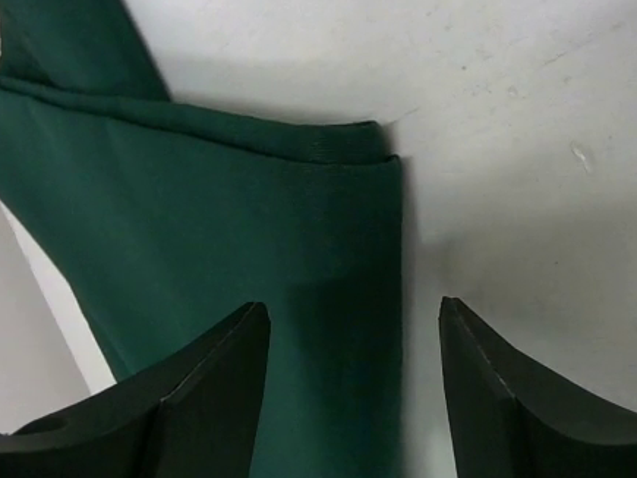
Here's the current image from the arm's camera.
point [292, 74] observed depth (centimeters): 17
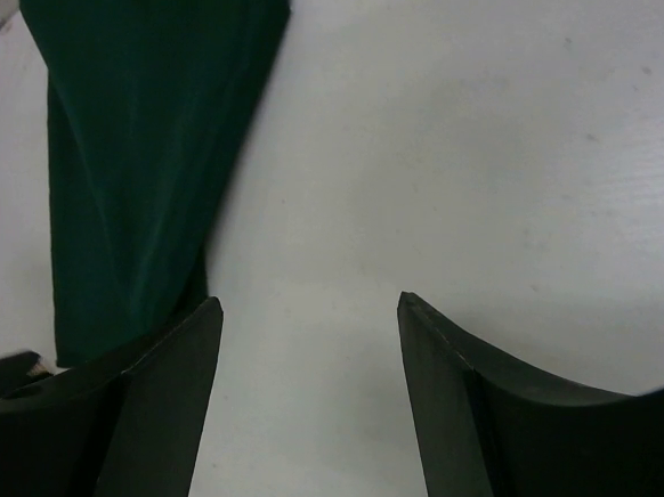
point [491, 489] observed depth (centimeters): 7
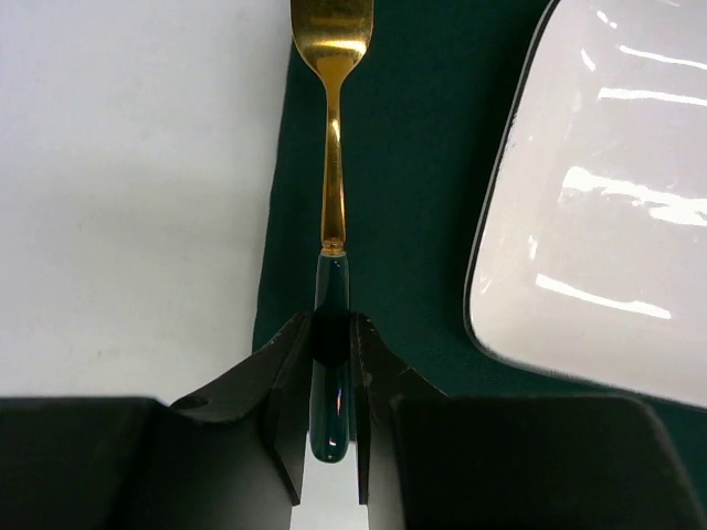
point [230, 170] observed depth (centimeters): 21
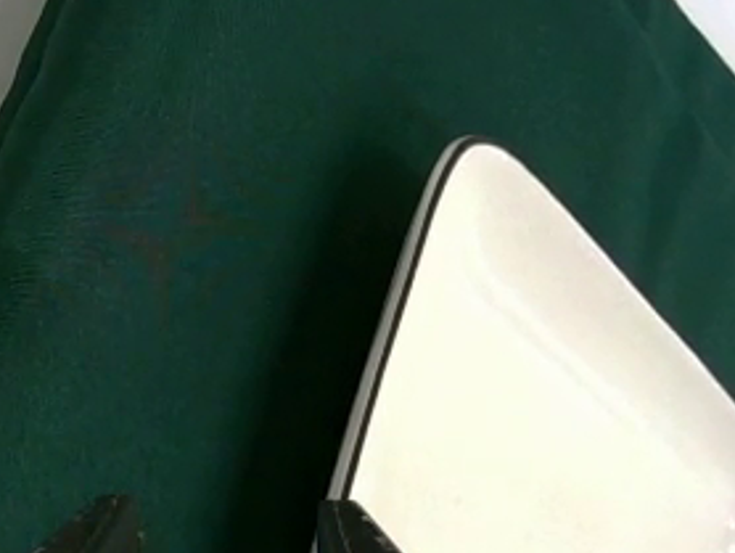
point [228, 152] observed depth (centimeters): 24
